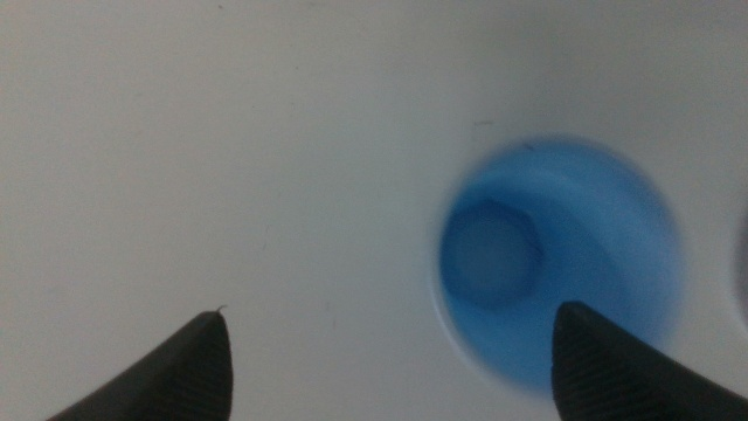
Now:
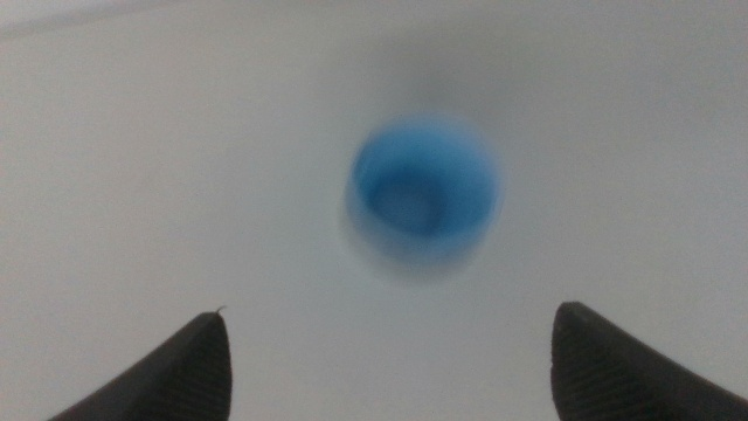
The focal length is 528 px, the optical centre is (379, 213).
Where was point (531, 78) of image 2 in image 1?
out of view
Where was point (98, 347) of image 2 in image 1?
[329, 349]
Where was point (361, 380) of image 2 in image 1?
out of view
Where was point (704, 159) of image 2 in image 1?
out of view
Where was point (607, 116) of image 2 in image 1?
out of view
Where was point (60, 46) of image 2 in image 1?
out of view
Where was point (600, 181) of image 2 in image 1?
out of view
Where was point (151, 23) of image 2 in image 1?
out of view
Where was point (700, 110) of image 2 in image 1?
out of view
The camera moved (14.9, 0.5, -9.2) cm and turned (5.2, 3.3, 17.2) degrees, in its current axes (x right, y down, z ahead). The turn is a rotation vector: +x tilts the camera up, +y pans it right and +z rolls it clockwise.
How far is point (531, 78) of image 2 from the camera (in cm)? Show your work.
Match in image 1: out of view, so can't triangulate
Depth by eye ≈ 34.5 cm
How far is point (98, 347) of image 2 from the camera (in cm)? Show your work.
Match in image 1: (329, 349)
Lens distortion: small
Corrected for the turn = (329, 349) rotated by (-5.2, -3.3, -17.2) degrees = (348, 415)
Parallax in x = 348 − 98 = 250 px
Pixels from centre = 348 − 379 = -31 px
Depth = (focal length × move right − pixels from centre × move ahead) ÷ parallax = (528 × 14.9 − (-31) × (-9.2)) ÷ 250 = (7867.2 − 285.2) ÷ 250 = 7582 ÷ 250 = 30.3 cm
